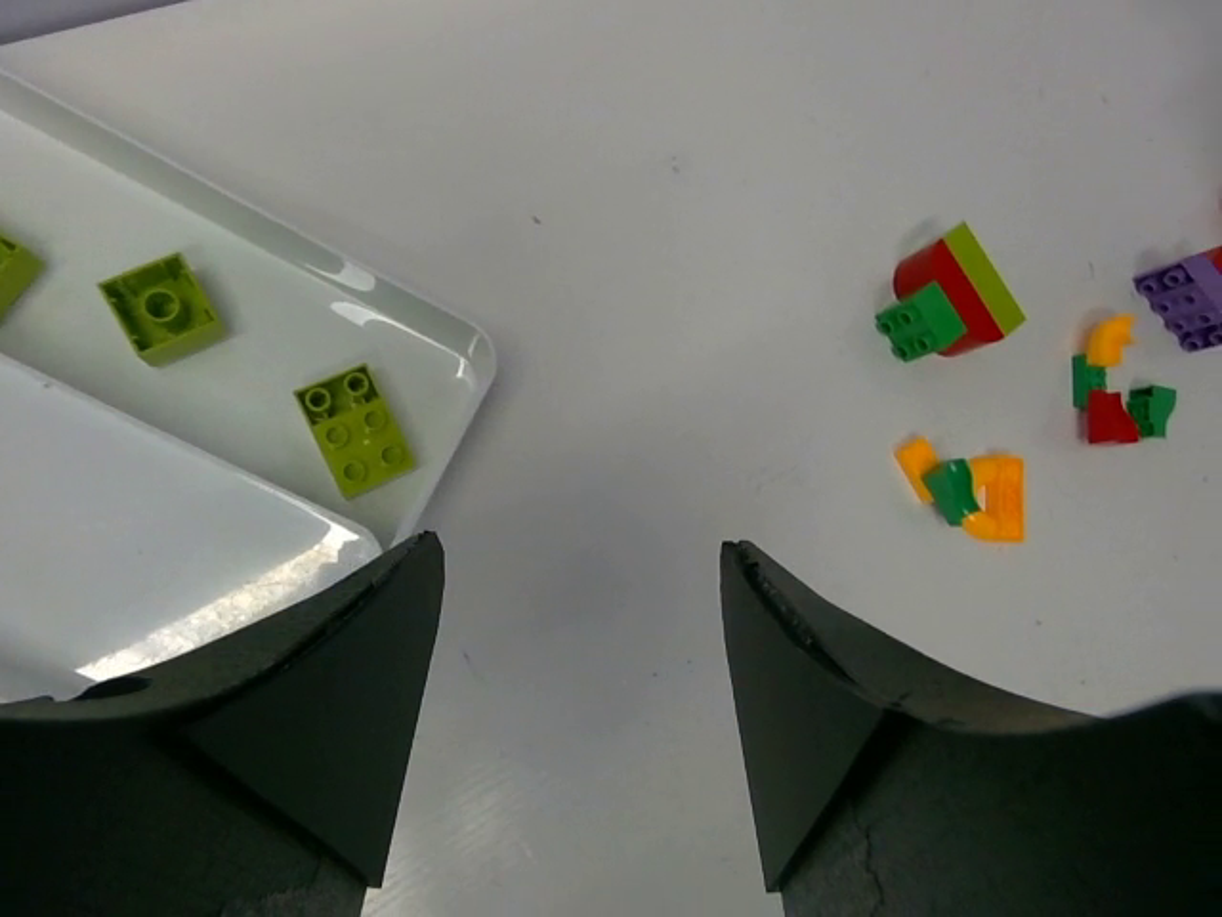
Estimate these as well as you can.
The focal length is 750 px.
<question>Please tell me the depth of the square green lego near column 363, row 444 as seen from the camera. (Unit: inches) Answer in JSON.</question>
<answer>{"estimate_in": 12.0}</answer>
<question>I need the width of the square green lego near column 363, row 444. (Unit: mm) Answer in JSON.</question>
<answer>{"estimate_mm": 31}</answer>
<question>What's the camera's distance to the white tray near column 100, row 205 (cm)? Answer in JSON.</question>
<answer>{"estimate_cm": 30.2}</answer>
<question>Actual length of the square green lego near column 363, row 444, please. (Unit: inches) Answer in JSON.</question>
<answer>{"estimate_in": 1.9}</answer>
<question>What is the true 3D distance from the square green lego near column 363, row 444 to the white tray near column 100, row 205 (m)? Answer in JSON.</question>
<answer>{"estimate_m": 0.145}</answer>
